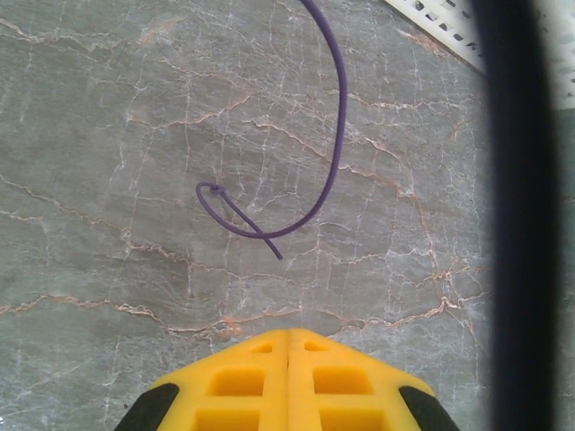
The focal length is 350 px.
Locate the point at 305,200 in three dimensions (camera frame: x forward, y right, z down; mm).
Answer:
(182, 12, -8)

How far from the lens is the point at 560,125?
25.7 cm

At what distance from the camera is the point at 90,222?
5.82 inches

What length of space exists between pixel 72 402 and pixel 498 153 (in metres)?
0.270

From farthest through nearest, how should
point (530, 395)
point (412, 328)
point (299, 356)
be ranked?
point (530, 395) > point (412, 328) > point (299, 356)

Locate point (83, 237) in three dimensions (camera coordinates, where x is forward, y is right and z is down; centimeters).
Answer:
(14.6, -8.3, 0.9)

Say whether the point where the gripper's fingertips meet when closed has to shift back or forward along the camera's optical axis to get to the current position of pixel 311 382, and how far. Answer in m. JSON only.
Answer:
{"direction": "back", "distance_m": 0.028}

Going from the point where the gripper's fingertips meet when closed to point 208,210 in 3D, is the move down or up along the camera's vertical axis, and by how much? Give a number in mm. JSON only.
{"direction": "up", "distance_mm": 37}

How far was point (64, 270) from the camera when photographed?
0.142 metres

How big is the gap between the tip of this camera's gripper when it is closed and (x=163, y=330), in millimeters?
80

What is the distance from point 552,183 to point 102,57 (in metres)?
0.289

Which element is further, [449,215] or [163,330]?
[449,215]

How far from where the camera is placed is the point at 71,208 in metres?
0.146

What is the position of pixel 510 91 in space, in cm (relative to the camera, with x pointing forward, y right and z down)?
(24.2, 15.8, -8.7)

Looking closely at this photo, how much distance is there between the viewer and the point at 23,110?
5.71 inches

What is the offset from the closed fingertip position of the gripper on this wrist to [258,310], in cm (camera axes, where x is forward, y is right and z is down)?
(7.3, -1.3, 0.9)

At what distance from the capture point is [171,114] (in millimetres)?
165

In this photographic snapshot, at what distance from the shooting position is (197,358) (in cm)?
15.4

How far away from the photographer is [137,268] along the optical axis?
0.152 metres

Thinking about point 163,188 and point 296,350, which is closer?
point 296,350

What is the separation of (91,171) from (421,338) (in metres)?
0.186

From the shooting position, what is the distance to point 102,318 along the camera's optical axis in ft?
0.475

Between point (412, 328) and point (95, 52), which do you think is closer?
point (95, 52)

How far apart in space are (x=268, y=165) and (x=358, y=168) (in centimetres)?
5.2

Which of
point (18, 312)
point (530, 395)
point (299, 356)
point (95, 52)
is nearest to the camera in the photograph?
point (299, 356)

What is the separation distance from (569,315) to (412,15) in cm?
21.9

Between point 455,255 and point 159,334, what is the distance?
16.9 centimetres
